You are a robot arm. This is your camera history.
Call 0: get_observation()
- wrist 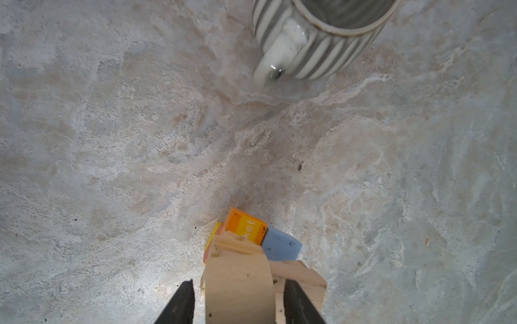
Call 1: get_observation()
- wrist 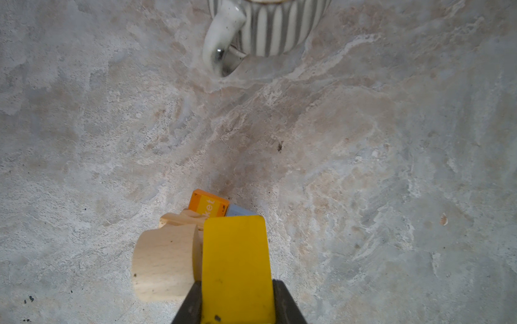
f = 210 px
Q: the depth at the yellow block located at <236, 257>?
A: 0.088 meters
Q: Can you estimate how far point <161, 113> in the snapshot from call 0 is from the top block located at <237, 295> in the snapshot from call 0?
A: 0.160 meters
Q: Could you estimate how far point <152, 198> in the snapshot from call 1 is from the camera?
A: 0.208 meters
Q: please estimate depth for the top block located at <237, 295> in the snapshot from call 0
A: 0.086 meters
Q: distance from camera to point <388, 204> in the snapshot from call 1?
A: 0.221 meters
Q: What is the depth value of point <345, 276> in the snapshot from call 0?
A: 0.234 meters
